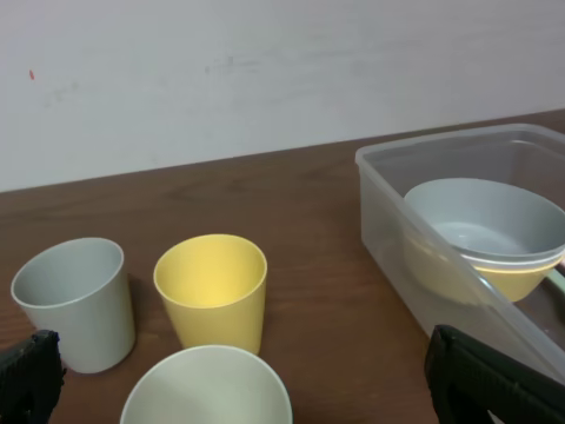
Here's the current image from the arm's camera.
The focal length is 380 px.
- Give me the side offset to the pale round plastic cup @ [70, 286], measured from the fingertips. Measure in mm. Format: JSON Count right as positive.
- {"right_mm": -133}
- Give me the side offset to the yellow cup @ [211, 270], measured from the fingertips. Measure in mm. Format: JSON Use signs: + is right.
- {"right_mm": -19}
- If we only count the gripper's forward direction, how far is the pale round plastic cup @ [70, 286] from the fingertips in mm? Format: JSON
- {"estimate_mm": 178}
